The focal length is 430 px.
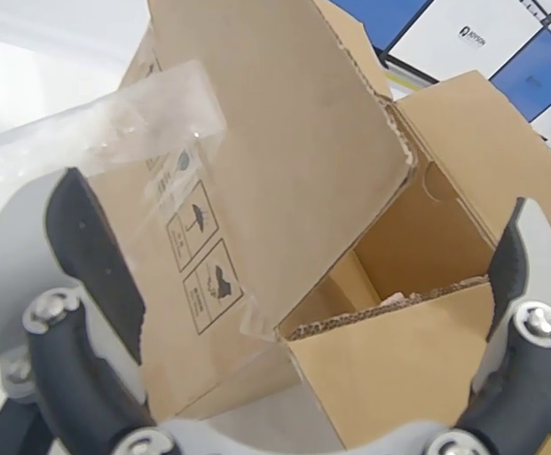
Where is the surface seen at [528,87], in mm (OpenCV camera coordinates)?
(2649, -1459, 4127)

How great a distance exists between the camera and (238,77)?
0.590 feet

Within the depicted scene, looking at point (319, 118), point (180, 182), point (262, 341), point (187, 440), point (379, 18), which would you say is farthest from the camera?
point (379, 18)

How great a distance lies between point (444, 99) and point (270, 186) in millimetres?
390

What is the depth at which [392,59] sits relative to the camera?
330.5cm

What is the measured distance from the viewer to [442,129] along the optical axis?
18.13 inches

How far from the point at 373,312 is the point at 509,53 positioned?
14.149 ft

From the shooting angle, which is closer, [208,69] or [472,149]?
[208,69]

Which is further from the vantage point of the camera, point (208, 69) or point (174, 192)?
point (174, 192)

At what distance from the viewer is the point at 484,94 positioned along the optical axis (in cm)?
47.7

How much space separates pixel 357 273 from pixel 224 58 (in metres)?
0.364

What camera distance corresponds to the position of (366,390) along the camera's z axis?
19.3 centimetres

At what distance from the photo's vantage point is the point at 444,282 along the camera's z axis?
0.448m

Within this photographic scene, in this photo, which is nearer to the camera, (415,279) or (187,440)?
(187,440)

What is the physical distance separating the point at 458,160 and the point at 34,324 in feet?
1.460

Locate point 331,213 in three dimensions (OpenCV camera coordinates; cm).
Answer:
(1.9, -0.5, 13.8)

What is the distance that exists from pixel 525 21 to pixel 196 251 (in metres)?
4.180

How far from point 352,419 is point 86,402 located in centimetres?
13.1

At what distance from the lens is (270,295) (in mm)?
183

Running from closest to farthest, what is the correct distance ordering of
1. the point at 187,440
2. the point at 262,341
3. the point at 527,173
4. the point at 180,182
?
the point at 187,440 → the point at 262,341 → the point at 180,182 → the point at 527,173

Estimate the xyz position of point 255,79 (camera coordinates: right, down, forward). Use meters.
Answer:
(-0.008, -0.060, 0.167)

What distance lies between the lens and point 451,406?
0.688 feet

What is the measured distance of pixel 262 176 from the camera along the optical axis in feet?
0.571
